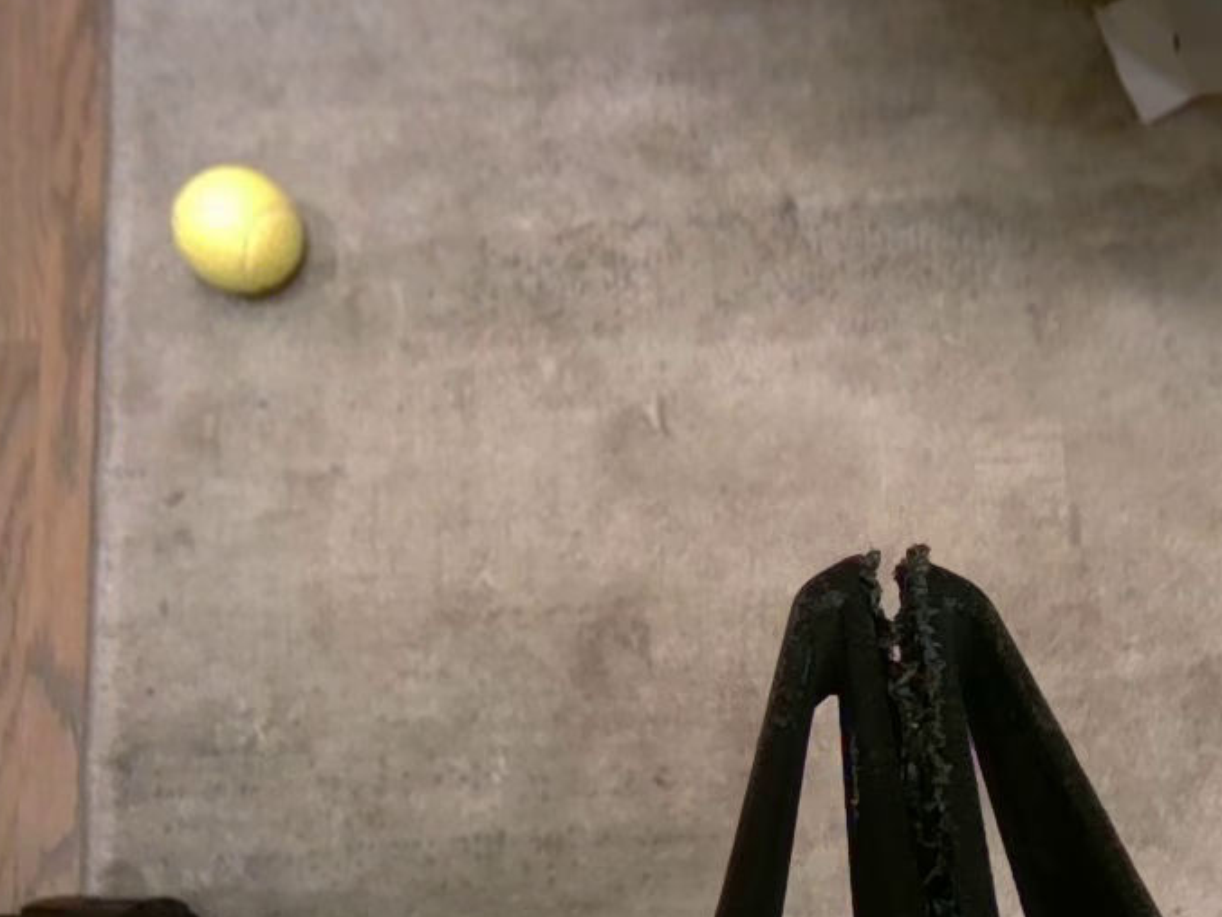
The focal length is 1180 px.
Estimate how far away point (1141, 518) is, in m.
0.642
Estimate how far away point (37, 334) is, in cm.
66.4
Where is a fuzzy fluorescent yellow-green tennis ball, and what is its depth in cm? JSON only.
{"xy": [239, 235], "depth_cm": 61.7}
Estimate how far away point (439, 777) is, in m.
0.613
